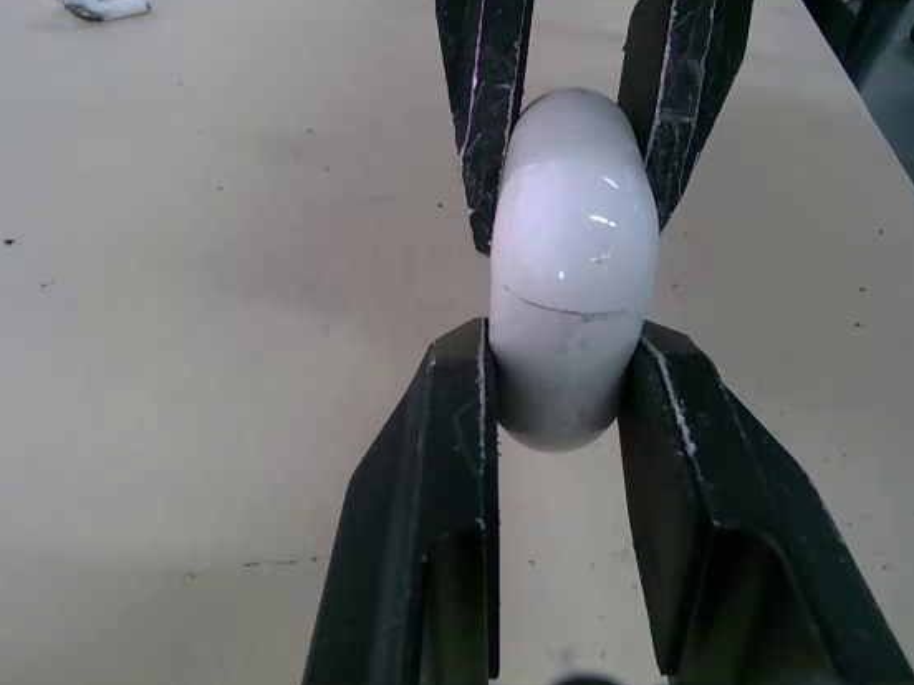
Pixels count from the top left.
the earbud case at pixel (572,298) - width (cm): 2
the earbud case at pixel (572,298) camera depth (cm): 7
